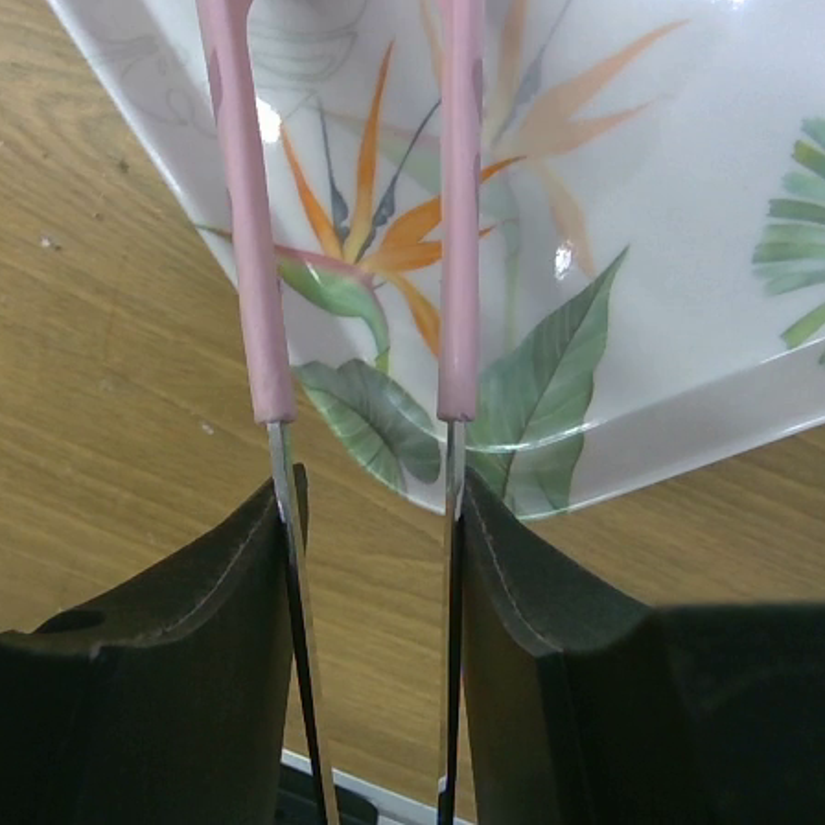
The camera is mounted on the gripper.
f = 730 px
Distance from the claw tips to the leaf-print tray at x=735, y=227 is estimated at 3.9 inches.
